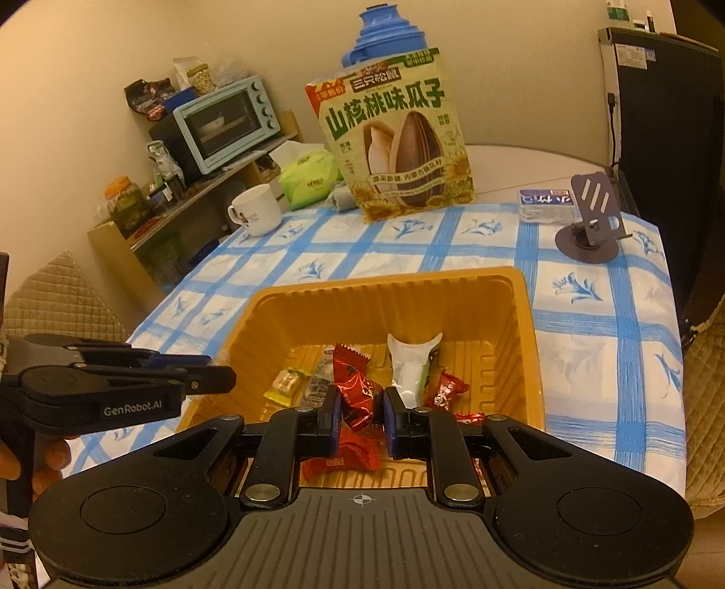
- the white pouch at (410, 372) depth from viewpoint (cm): 27.6
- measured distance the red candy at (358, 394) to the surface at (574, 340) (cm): 24.2
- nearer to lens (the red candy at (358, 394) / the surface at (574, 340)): red candy at (358, 394)
